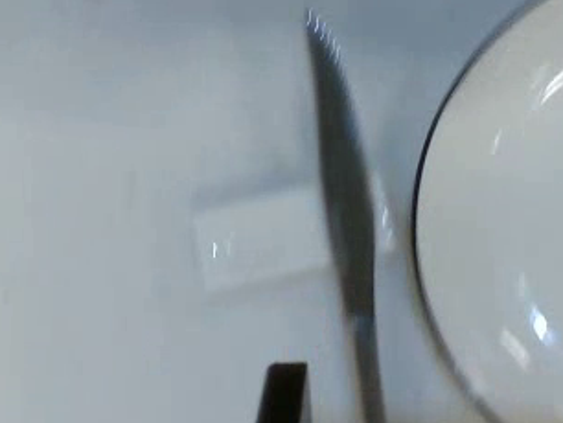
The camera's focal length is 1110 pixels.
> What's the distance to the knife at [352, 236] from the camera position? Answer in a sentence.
I'd say 39.4 cm.
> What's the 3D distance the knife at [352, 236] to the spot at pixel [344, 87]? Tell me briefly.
~5.8 cm
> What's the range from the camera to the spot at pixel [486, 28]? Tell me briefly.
About 39.7 cm from the camera.
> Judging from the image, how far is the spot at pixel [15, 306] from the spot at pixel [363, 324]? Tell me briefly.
~14.0 cm
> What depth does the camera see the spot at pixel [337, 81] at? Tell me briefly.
Estimated at 41.3 cm.
